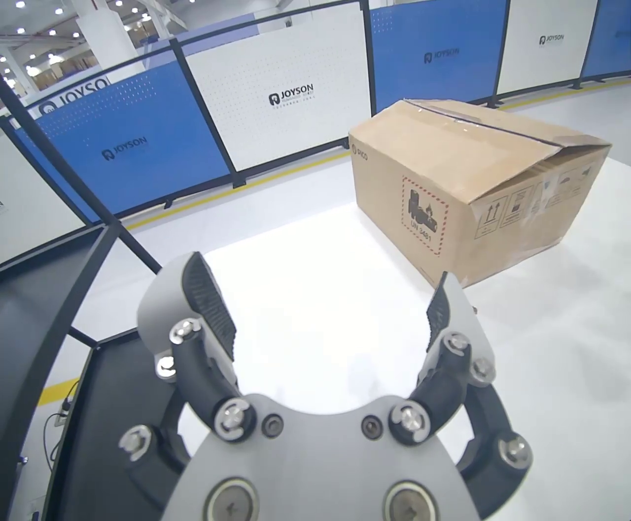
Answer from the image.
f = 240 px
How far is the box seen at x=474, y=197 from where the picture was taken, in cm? 22.8 cm
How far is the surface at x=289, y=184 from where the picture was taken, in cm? 213.8 cm
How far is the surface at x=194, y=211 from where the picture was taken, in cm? 217.1 cm
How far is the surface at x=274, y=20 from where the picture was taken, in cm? 170.1 cm
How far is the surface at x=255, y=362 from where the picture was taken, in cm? 34.0 cm
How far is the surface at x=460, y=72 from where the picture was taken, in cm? 222.8 cm
